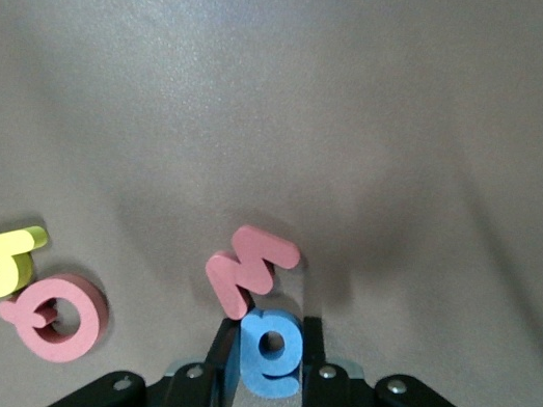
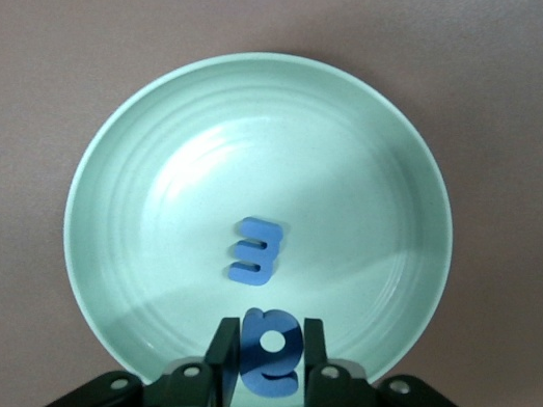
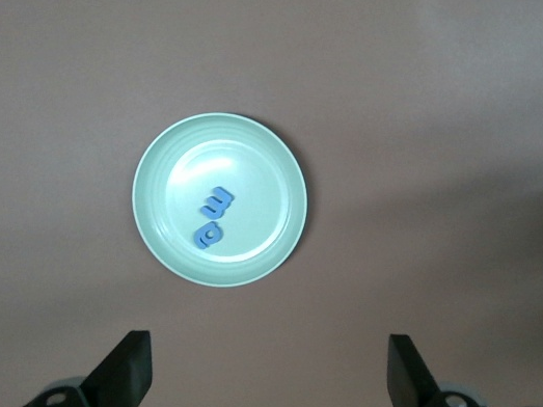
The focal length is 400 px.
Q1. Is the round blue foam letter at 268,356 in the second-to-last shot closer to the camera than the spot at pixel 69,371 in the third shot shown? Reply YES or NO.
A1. YES

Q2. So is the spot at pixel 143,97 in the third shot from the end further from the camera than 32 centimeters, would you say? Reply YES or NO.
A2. NO

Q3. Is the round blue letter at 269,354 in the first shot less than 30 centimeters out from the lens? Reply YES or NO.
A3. YES

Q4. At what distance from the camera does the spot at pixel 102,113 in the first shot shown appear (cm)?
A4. 15 centimeters

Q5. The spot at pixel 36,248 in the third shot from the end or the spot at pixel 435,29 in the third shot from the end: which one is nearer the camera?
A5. the spot at pixel 435,29 in the third shot from the end

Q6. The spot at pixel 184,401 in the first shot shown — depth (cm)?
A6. 10 centimeters

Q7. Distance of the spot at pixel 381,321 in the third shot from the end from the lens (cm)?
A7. 15 centimeters

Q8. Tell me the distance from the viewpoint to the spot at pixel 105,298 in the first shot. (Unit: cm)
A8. 16 centimeters

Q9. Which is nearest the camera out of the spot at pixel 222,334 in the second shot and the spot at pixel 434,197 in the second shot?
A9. the spot at pixel 222,334 in the second shot

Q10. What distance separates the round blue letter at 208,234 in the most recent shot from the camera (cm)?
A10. 49 centimeters

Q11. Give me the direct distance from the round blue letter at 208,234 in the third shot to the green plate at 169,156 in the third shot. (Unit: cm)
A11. 10 centimeters

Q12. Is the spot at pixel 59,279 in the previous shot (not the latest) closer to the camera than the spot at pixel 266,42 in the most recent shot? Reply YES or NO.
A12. YES

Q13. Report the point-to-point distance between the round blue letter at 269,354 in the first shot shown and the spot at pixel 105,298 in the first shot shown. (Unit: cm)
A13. 7 centimeters

